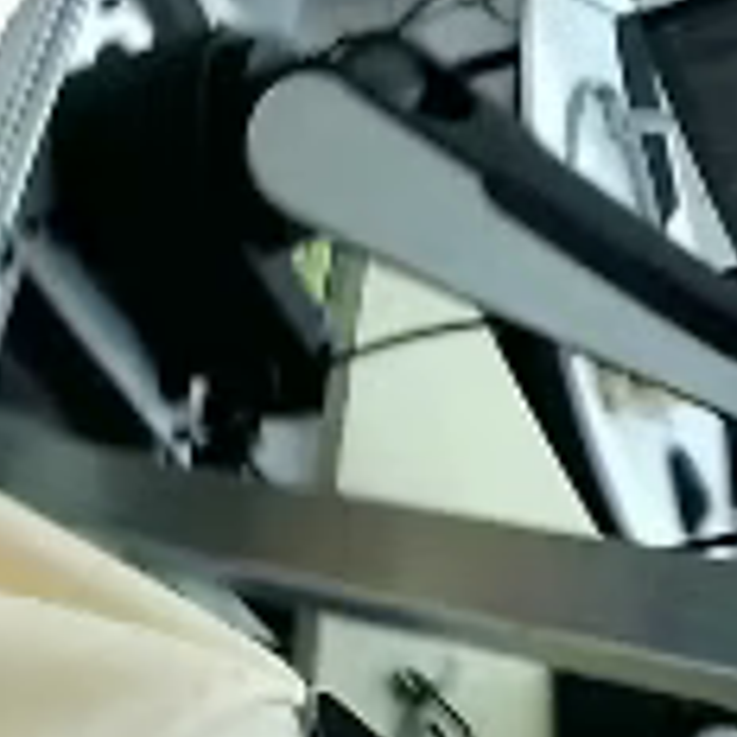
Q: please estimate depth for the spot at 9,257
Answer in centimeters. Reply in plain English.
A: Along the camera's viewing axis, the spot at 9,257 is 59.4 cm out.
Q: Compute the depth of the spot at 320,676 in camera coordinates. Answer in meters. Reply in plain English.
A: The range from the camera to the spot at 320,676 is 0.721 m.
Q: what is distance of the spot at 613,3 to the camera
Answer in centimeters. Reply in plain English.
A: The spot at 613,3 has a depth from the camera of 178.4 cm.
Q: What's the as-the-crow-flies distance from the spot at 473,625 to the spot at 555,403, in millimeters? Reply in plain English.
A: Measured in 3D, the distance from the spot at 473,625 to the spot at 555,403 is 951 mm.
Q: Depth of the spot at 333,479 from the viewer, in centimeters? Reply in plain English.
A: In camera coordinates, the spot at 333,479 has a depth of 79.2 cm.
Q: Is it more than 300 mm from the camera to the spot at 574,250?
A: yes
